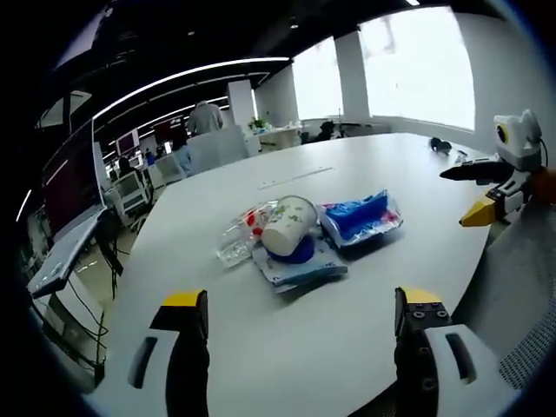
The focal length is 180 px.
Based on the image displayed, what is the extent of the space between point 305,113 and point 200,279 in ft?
14.743

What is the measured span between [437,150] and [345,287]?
1.108 m

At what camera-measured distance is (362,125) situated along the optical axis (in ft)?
7.675

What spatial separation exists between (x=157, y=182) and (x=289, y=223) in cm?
533.5

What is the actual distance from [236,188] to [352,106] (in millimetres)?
2973

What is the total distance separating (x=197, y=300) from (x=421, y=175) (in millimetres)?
697

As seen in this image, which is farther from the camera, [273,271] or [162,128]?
[162,128]

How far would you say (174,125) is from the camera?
2.501 meters

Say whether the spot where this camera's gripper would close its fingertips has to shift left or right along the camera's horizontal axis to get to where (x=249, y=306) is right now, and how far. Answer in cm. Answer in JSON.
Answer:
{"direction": "left", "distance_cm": 5.8}

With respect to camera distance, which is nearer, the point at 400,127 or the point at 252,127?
the point at 400,127

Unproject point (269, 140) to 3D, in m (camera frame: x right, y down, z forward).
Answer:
(-0.728, -2.093, 4.929)

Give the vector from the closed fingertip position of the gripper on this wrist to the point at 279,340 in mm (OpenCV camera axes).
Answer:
(-15, 92, 46)

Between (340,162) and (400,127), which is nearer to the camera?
(340,162)

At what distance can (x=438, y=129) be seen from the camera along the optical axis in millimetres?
1585

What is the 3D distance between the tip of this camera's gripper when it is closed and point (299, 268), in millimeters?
133

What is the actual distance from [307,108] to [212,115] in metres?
2.449

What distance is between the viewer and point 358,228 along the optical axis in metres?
0.281

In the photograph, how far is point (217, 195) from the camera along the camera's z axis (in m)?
0.598

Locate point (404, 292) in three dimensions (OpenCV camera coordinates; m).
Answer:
(0.065, 0.047, 0.088)

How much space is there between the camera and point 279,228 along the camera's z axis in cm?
25.1

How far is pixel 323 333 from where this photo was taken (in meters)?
0.173

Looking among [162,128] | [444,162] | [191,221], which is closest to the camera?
[191,221]

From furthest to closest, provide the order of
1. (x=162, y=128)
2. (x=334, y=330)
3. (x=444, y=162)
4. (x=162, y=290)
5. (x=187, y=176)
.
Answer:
(x=162, y=128) > (x=187, y=176) > (x=444, y=162) > (x=162, y=290) > (x=334, y=330)

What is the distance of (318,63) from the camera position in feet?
9.484

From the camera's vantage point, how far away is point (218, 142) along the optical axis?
47.79 inches

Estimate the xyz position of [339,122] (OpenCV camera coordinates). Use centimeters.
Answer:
(75.7, -157.7, 282.8)

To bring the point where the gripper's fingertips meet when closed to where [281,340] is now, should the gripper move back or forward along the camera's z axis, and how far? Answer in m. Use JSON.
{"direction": "forward", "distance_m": 0.047}
